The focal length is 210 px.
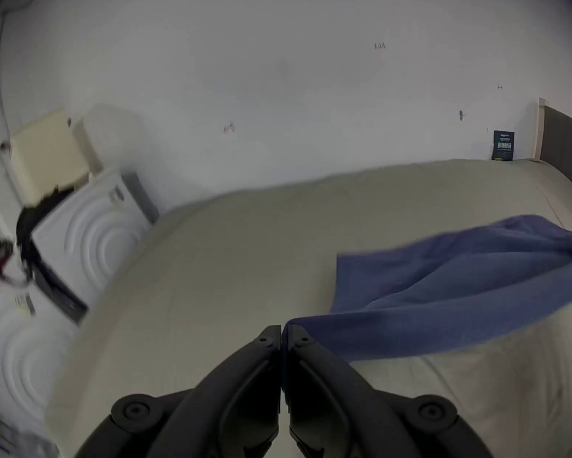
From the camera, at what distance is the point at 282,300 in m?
0.358

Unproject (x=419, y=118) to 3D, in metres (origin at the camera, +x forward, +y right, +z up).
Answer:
(0.639, 0.529, 0.441)

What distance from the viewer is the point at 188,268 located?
19.64 inches

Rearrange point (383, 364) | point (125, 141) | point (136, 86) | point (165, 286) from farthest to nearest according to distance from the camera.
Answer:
point (125, 141) > point (136, 86) > point (165, 286) > point (383, 364)

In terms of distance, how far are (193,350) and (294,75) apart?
0.860 metres

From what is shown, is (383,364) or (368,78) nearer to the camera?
(383,364)

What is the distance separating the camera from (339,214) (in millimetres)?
528

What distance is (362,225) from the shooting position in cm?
46.7

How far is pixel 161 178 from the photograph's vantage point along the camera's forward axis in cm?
94.7

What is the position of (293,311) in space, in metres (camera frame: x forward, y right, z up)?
(0.333, 0.013, -0.140)

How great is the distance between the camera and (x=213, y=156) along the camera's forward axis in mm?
855

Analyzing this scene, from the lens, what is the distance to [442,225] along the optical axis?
390mm

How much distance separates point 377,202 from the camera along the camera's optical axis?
1.738 feet

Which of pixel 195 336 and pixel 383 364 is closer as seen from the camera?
pixel 383 364

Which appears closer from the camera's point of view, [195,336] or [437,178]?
[195,336]

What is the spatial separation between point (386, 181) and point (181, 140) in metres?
0.857

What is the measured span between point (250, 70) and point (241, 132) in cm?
25.3

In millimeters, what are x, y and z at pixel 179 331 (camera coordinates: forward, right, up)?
(345, -212, -202)

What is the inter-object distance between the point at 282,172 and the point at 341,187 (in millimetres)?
309

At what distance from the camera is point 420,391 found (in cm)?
17.4

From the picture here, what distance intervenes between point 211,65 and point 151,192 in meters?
0.750

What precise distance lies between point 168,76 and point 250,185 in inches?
24.88

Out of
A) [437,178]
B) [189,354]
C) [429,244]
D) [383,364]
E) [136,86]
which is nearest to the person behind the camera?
[383,364]
